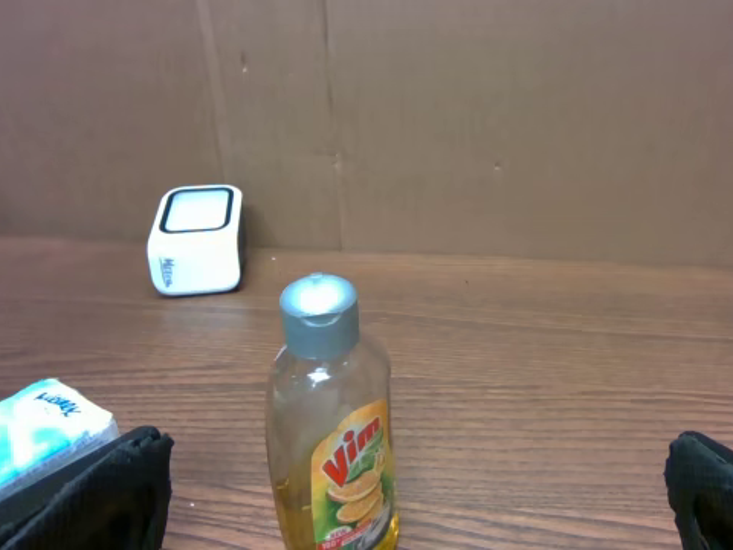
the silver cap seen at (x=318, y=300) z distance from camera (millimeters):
195
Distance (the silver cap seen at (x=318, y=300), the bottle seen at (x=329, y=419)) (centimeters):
5
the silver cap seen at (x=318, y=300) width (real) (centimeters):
3
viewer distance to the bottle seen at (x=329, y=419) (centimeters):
20
